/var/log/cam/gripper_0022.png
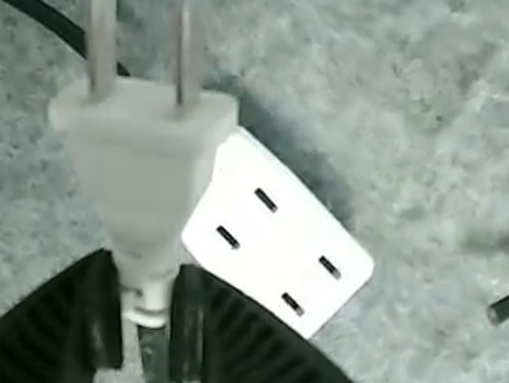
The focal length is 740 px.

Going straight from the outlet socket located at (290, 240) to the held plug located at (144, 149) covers 0.063 metres.
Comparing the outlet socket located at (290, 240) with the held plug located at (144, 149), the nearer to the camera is the held plug.
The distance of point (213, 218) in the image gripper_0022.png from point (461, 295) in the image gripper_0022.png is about 0.071 metres.
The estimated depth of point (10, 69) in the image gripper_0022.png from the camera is 0.173 metres.
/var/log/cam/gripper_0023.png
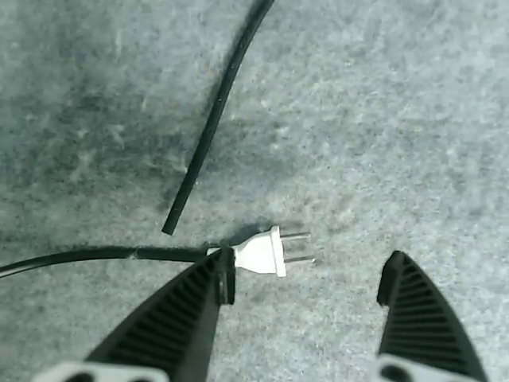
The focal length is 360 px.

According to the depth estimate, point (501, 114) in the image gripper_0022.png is 0.187 metres from the camera.
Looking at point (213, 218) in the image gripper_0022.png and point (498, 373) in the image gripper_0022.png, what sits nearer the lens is point (213, 218) in the image gripper_0022.png.
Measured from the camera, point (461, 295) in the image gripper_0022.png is 0.194 metres away.
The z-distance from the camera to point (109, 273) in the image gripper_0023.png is 0.184 metres.
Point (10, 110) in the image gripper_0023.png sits 0.178 metres from the camera.
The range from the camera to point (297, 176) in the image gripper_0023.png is 0.177 metres.
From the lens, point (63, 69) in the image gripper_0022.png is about 0.175 metres away.
